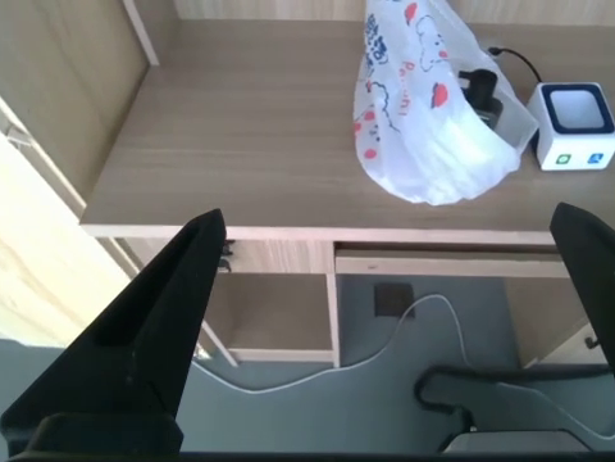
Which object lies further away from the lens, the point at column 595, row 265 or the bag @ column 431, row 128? The bag @ column 431, row 128
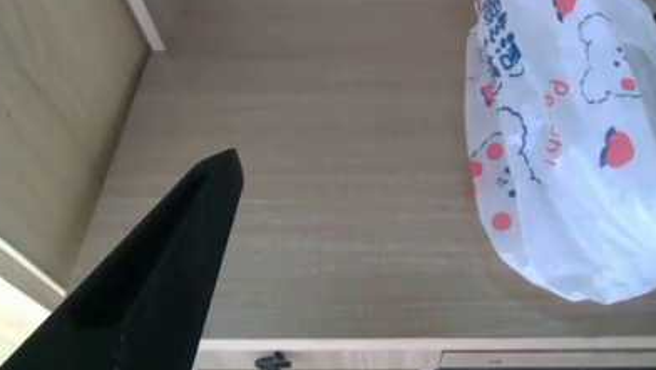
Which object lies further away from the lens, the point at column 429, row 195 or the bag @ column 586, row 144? The point at column 429, row 195
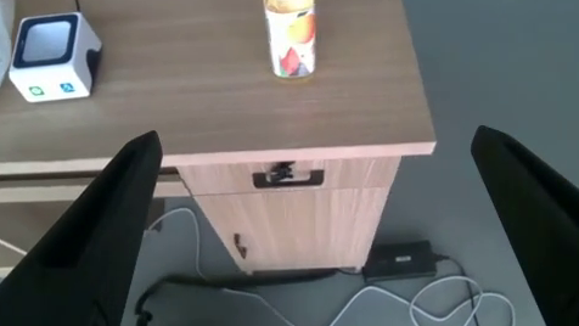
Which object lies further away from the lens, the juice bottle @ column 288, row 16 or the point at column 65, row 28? The point at column 65, row 28
